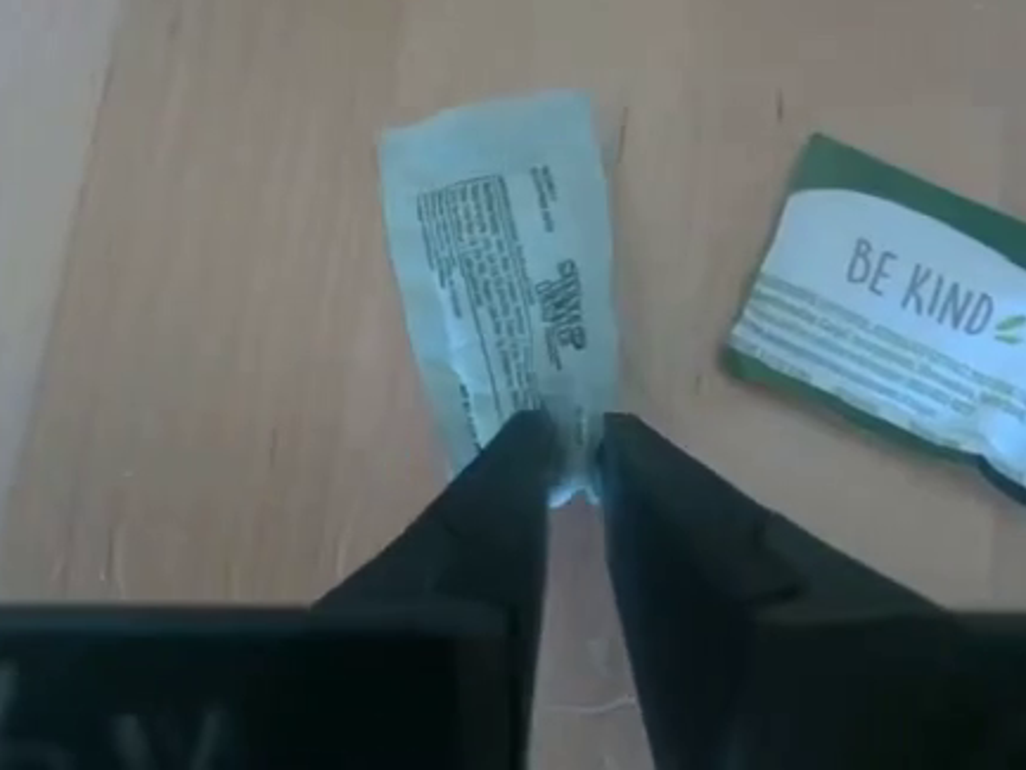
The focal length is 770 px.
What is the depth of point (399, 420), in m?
0.096
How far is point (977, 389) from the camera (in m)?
0.096
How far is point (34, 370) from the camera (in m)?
0.101
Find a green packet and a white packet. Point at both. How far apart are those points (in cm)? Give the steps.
Green packet: pixel (930, 318), depth ~ 9.7 cm
White packet: pixel (491, 174), depth ~ 9.9 cm
Offset in the image plane ~ 5.9 cm
Depth offset = 9.9 - 9.7 = 0.2 cm
Distance = sqrt(offset in the image plane**2 + depth offset**2) = sqrt(5.9**2 + 0.2**2) = 5.9 cm
